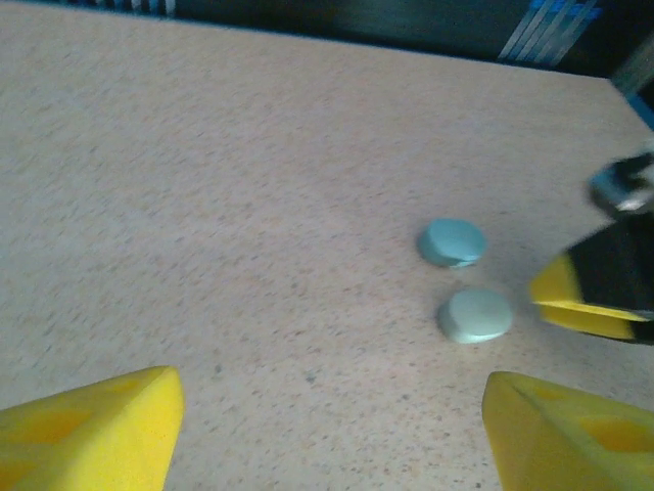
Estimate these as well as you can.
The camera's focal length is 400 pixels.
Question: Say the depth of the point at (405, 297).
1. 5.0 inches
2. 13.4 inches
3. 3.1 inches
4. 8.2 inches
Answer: 2

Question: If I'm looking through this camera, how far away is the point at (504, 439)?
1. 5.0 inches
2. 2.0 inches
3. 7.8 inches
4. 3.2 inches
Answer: 4

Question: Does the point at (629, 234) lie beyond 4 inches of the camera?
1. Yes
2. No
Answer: 1

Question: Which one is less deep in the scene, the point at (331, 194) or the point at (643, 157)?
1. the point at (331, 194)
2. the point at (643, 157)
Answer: 2

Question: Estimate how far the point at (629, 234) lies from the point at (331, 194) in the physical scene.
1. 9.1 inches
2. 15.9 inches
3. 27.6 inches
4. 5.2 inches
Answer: 1

